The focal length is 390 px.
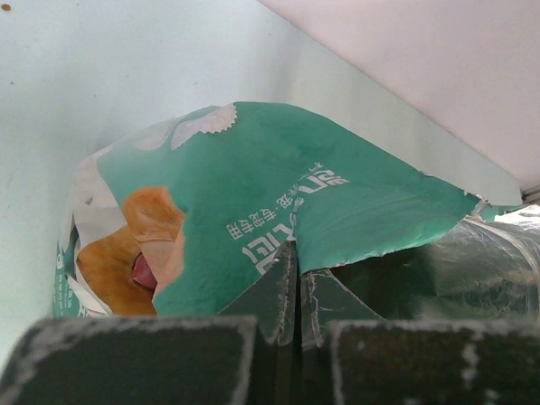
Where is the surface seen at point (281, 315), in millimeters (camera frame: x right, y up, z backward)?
(3, -24, -82)

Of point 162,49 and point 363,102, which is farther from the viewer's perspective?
point 363,102

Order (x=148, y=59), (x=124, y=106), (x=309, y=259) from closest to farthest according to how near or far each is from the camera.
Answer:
(x=309, y=259)
(x=124, y=106)
(x=148, y=59)

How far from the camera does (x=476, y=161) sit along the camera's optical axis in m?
0.84

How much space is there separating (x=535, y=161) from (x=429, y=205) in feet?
3.06

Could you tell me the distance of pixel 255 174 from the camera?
17.1 cm

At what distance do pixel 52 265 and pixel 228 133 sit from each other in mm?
275

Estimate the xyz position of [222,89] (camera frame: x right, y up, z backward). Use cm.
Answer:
(-6.5, 15.6, -54.9)

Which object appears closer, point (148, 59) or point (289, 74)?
point (148, 59)

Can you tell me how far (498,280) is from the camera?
0.15 m

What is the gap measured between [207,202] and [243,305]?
84mm

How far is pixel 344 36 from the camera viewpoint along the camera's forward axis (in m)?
0.69

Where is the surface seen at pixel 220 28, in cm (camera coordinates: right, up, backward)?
(-7.2, 25.9, -58.7)

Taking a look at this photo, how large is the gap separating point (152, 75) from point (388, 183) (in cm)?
43.8

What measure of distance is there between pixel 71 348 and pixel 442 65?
0.79 metres

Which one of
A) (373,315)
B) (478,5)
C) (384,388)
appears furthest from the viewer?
(478,5)

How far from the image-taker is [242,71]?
580mm

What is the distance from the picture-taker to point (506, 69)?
0.67 m

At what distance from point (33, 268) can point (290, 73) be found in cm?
44.9

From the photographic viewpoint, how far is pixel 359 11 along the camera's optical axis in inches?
25.24

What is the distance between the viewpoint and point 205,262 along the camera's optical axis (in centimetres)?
15.3

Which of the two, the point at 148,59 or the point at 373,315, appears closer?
the point at 373,315

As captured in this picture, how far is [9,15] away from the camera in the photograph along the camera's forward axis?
1.442 feet
